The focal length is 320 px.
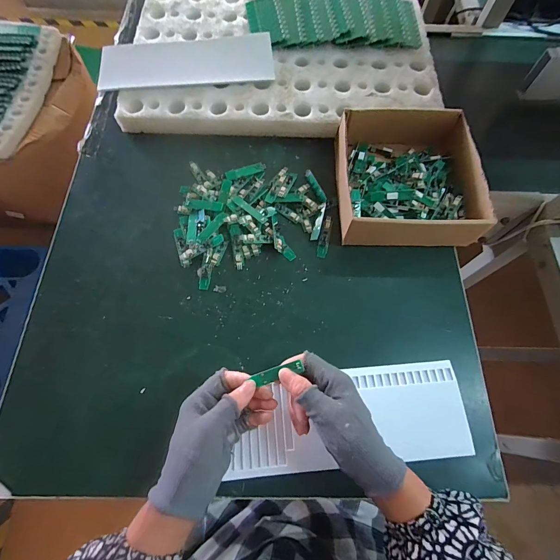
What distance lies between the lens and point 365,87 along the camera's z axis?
56.6cm

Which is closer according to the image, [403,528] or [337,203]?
[403,528]

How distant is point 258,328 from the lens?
17.21 inches

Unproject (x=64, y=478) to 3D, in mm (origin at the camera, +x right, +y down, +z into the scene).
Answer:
(-239, 220, 359)

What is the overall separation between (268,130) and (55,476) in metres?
0.555

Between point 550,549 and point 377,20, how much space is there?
5.060 feet

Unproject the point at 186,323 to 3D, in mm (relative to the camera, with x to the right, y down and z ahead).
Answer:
(-125, 58, 436)

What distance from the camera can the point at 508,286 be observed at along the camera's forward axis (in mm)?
1028

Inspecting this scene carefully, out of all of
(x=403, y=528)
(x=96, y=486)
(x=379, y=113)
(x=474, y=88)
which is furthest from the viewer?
(x=474, y=88)

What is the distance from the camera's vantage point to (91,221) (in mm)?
485

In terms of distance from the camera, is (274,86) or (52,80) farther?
(52,80)

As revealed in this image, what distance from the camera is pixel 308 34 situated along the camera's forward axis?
58.9cm

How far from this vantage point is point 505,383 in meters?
1.024

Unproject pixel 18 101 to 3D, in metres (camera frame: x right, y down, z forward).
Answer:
(-0.832, -0.569, 1.030)

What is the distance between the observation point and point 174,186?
20.27 inches

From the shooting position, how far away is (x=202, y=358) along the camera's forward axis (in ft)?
1.376

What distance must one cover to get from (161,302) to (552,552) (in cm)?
141.8

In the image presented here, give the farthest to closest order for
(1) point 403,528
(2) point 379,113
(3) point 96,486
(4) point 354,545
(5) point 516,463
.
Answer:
(5) point 516,463
(2) point 379,113
(4) point 354,545
(3) point 96,486
(1) point 403,528

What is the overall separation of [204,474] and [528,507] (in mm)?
1237

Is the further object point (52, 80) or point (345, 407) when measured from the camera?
point (52, 80)

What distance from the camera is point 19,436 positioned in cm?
38.1

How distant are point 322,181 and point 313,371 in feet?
1.033

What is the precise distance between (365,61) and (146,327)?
1.940 ft
